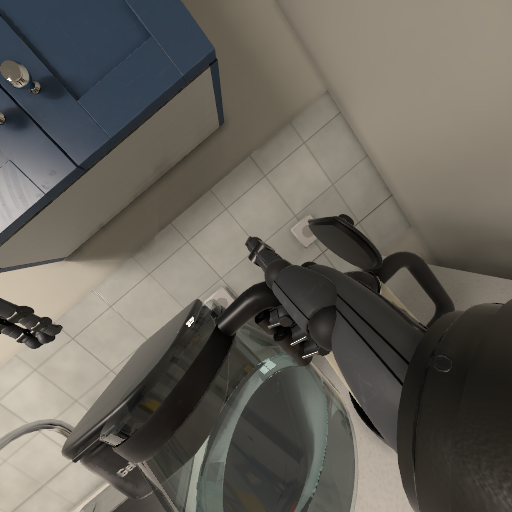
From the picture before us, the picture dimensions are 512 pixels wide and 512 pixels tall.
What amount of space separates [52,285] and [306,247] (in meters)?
0.753

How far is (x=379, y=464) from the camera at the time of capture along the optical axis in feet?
0.873

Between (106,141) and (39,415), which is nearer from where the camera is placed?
(106,141)

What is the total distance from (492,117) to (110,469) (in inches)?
30.02

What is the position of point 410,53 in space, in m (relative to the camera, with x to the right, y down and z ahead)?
(0.292, -0.383, 0.356)

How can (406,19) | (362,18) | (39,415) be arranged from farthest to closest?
(39,415), (362,18), (406,19)

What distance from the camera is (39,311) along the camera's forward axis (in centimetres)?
54.7

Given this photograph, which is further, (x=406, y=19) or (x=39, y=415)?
(x=39, y=415)

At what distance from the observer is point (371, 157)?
1.922 feet

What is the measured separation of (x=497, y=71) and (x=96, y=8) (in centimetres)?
62.7

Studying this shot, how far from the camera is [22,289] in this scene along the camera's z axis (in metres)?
0.534

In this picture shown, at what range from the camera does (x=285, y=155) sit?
0.552m

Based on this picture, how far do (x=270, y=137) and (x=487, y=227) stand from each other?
0.592 meters

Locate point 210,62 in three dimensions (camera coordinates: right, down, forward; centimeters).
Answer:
(-7.8, -33.4, 32.5)

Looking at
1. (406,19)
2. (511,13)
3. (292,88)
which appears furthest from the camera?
(292,88)

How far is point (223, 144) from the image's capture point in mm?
535

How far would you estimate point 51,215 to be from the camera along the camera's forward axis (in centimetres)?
35.8

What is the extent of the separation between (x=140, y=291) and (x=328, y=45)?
32.39 inches

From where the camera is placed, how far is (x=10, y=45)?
0.280 metres

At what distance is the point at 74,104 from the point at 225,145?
0.320 meters

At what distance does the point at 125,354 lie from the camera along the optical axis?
1.926 ft

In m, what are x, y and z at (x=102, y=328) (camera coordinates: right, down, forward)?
(-0.463, 0.219, 0.568)

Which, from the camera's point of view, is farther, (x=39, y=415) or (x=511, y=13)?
(x=39, y=415)
